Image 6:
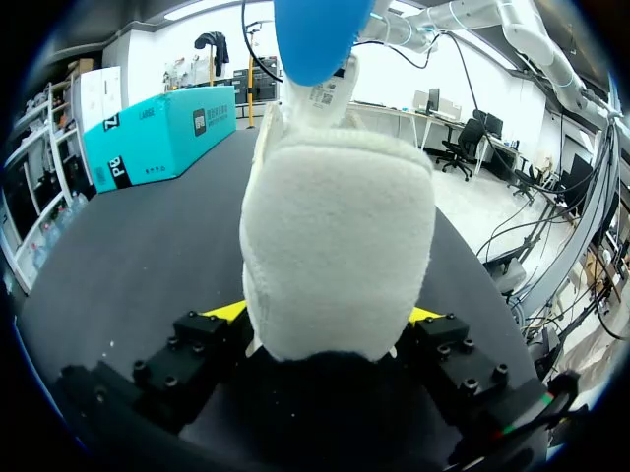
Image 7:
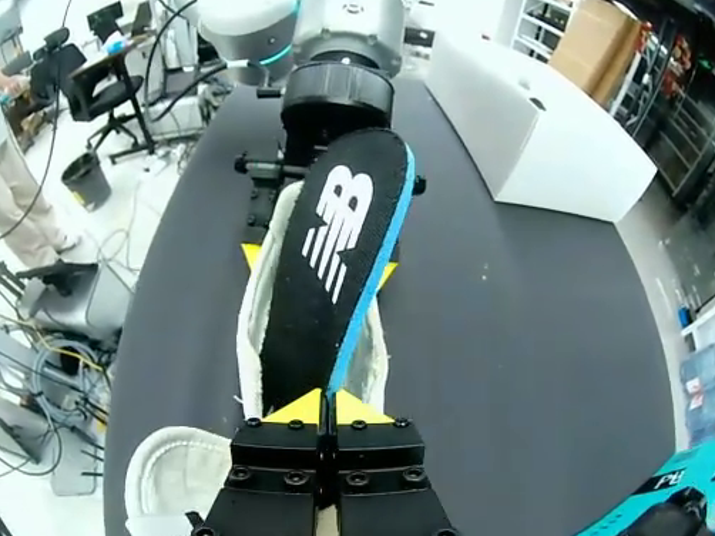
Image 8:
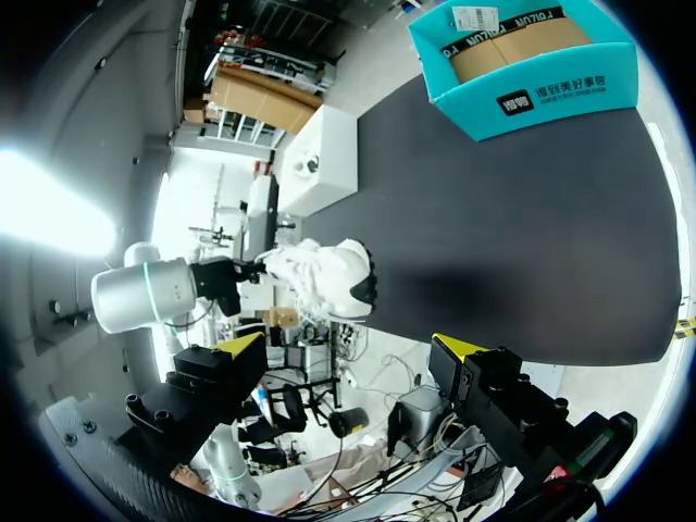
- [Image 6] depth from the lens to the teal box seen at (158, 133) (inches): 9.3
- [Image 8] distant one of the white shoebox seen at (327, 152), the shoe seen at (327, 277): white shoebox
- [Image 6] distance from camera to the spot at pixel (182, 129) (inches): 11.1
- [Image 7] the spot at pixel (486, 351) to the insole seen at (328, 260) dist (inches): 7.7
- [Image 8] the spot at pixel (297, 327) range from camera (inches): 103.0
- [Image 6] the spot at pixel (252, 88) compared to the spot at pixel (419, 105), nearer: spot at pixel (252, 88)
